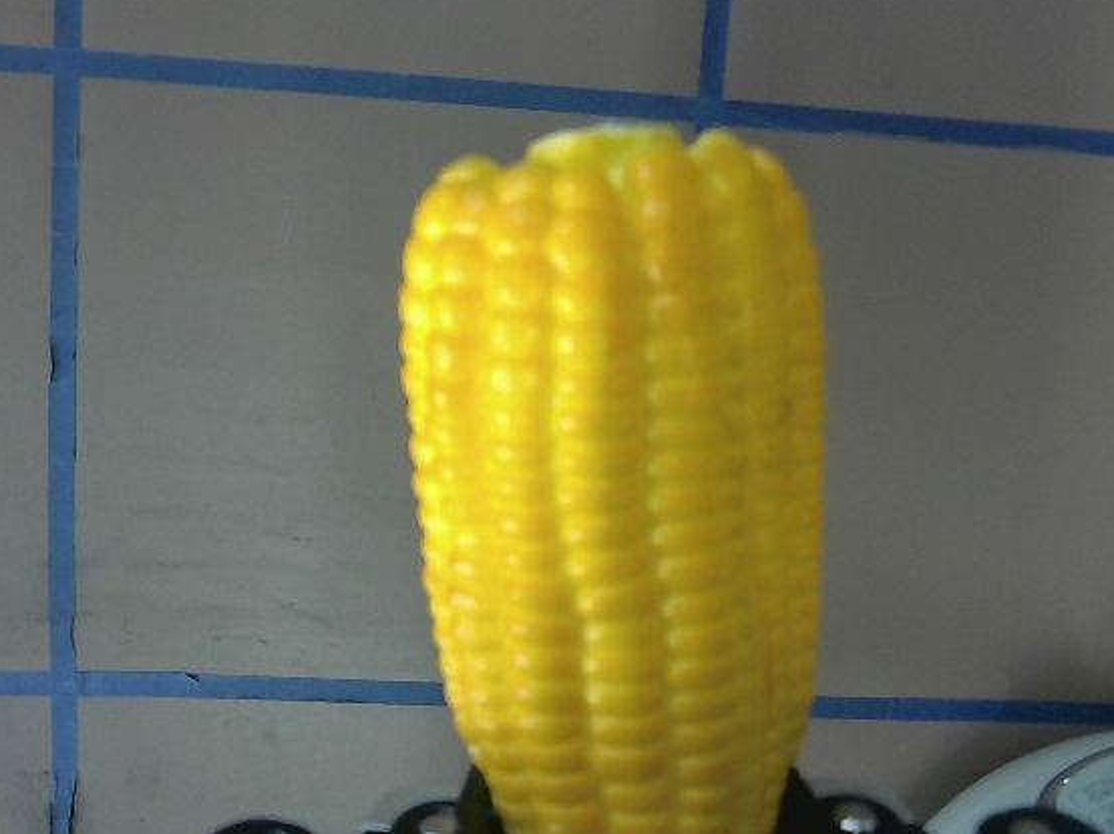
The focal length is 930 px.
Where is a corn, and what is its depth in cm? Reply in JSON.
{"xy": [612, 338], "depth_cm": 9.2}
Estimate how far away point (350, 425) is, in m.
0.364
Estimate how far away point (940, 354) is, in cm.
37.5
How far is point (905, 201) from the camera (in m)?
0.367
